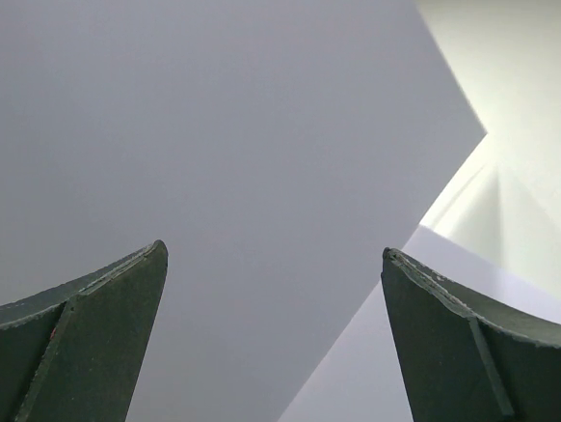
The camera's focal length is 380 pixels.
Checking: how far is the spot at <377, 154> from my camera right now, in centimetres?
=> 93.0 centimetres.
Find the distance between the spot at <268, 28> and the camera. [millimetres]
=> 689 millimetres.
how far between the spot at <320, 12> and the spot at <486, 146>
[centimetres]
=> 82.4 centimetres.
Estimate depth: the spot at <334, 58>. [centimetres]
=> 77.6 centimetres.
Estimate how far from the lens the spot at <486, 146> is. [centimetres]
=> 124.5 centimetres.
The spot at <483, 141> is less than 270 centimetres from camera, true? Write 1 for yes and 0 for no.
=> 1
